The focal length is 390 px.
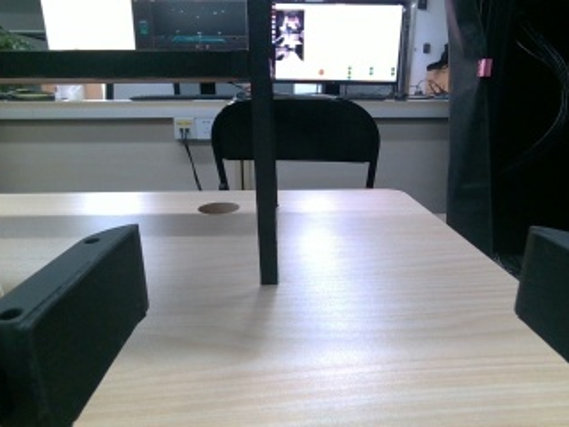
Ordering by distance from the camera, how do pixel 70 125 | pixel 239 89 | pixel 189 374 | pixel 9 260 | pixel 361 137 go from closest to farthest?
1. pixel 189 374
2. pixel 9 260
3. pixel 361 137
4. pixel 70 125
5. pixel 239 89

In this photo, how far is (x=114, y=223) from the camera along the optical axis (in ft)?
1.490

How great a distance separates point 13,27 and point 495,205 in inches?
185.65

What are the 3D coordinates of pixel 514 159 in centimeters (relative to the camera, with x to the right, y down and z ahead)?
(71.9, -16.9, 118.6)

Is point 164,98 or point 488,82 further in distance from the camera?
point 164,98

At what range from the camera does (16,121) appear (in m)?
1.469

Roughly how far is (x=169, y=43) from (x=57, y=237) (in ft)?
5.141

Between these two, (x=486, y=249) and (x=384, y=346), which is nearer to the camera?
(x=384, y=346)

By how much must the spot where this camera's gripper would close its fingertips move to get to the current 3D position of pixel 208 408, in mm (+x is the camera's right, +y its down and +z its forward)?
(-48, 89, 77)

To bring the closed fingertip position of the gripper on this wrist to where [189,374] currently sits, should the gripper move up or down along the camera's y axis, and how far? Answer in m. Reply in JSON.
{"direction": "down", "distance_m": 0.081}

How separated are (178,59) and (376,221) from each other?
28.4 centimetres

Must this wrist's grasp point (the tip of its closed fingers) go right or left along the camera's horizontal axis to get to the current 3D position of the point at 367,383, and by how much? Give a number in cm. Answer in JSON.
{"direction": "right", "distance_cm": 3.2}

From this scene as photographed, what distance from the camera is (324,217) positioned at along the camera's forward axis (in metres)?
0.464

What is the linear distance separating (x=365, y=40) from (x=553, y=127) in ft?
2.993

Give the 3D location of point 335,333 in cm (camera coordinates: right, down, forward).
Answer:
(3.2, 7.6, 24.6)

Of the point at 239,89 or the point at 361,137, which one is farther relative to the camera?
the point at 239,89

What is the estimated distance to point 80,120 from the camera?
1473mm

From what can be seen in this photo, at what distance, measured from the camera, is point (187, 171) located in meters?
1.535

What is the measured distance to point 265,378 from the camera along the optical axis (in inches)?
8.18

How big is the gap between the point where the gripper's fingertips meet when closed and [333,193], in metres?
0.463

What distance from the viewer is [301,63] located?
1.770 m

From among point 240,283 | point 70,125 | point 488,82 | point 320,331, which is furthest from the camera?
point 70,125

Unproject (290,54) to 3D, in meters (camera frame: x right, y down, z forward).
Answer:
(0.029, -0.726, 1.763)

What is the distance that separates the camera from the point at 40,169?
4.992ft

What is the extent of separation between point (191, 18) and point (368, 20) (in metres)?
0.784

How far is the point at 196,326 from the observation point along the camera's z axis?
255mm

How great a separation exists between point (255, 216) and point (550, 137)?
1048mm
